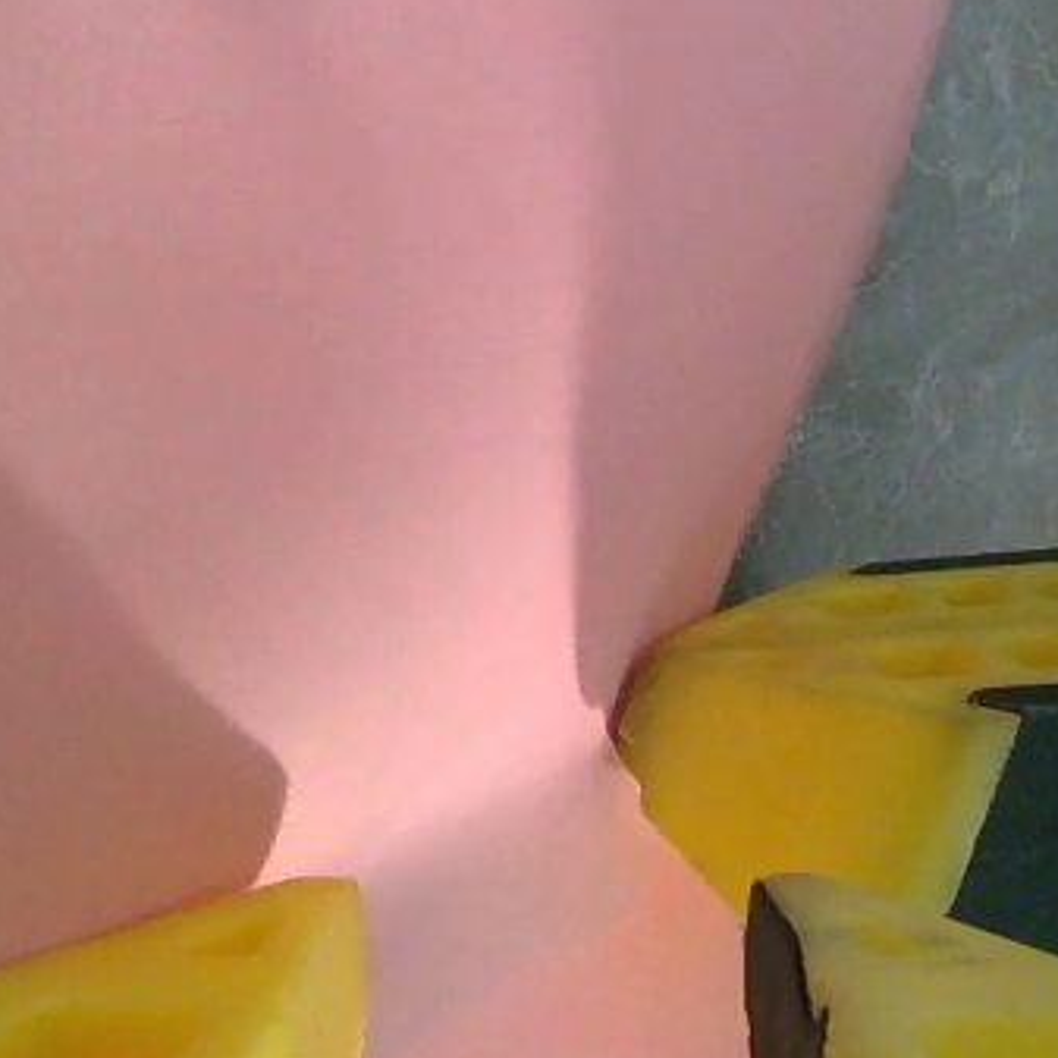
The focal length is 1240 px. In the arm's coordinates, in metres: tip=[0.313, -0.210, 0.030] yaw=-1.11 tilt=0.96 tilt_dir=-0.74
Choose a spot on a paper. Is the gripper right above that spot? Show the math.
Paper: pixel (350, 202)
Spot straight below the gripper: (370, 881)
Offset right in the image ~ -0.002 m
Offset up in the image ~ 0.056 m
Image right, in the arm's axes = (cos(yaw), sin(yaw)) = (cos(-1.11), sin(-1.11)) = (0.445, -0.896)
Image up, in the arm's axes = (-sin(yaw), cos(yaw)) = (0.896, 0.445)
Move = offset right * image right + offset up * image up = -0.002 * (0.445, -0.896) + 0.056 * (0.896, 0.445) = (0.049, 0.027) m
Goal = tip + move = (0.313, -0.210) + (0.049, 0.027) = (0.362, -0.183) m
Length of the move = sqrt(0.049**2 + 0.027**2) = 0.056 m
Lined up (within 0.02 m)? 0.056 >= 0.02, so no
